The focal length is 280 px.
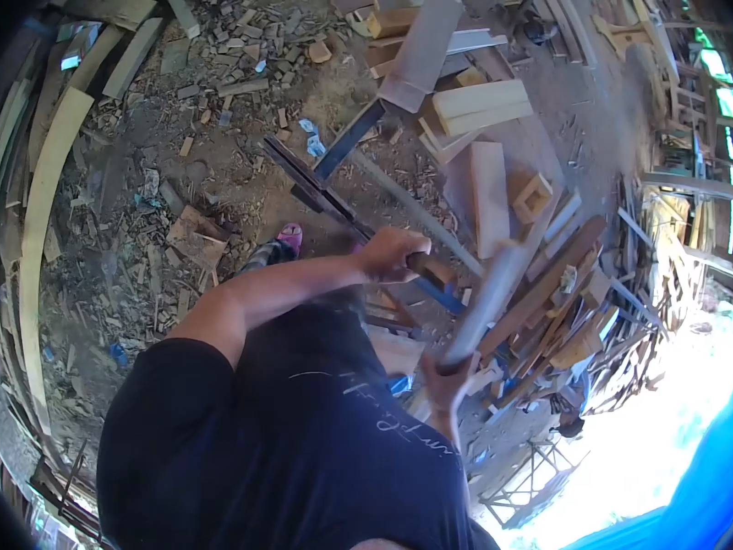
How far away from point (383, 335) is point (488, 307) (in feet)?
1.977

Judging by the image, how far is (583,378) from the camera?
1.492 metres

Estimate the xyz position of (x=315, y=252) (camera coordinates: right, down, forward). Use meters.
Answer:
(-0.228, -0.099, 1.244)

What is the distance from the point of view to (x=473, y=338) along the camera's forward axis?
387 mm

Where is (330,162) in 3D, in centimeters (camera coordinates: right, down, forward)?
(-7.3, -22.0, 52.0)

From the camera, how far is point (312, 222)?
1.179 m

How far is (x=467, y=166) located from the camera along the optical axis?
566 millimetres

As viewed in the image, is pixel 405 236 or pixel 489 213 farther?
pixel 489 213

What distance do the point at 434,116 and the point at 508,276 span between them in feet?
1.172

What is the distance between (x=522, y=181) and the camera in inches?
25.10

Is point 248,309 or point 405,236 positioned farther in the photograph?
point 405,236

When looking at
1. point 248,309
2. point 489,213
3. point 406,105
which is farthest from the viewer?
point 489,213

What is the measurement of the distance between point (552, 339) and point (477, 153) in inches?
24.69

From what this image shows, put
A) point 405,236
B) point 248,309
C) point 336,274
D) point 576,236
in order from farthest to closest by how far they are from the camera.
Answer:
point 576,236, point 405,236, point 336,274, point 248,309

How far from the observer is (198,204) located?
104.9 centimetres

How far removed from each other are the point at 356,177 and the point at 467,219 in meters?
0.686

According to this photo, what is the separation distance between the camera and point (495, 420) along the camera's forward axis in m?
1.865

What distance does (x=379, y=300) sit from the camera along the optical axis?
1.305 m

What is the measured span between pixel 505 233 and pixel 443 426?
0.485 meters

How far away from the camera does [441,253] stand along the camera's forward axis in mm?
1375

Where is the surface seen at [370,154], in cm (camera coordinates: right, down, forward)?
(1.4, -52.7, 115.8)

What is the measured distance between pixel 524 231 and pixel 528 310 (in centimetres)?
22.9
